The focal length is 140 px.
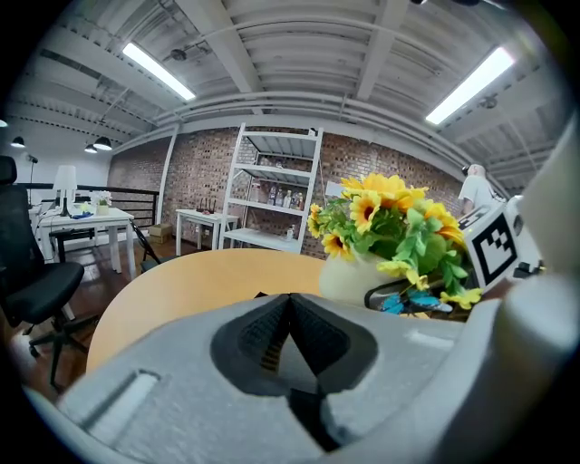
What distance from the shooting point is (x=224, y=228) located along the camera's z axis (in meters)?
1.607

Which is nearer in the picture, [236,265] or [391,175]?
[236,265]

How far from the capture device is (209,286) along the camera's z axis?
1.201ft

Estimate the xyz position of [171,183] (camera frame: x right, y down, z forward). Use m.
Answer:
(-2.661, -1.060, 2.403)

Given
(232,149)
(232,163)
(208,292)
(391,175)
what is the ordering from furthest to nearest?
1. (232,149)
2. (391,175)
3. (232,163)
4. (208,292)

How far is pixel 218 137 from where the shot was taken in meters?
2.176

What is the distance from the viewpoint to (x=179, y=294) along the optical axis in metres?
0.290

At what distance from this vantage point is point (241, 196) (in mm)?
2226

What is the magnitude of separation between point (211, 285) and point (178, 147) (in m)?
3.619

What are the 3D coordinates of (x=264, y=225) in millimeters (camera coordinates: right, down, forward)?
(-435, -92, 2215)

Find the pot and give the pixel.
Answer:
[354, 277]

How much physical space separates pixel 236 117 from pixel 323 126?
5.430ft

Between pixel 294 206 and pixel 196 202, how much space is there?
208.3 centimetres

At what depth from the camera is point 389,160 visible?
183.9 cm

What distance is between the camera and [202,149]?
7.344 feet

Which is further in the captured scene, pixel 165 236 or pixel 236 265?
pixel 165 236

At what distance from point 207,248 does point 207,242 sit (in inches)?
4.99

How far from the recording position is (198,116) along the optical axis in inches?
82.14
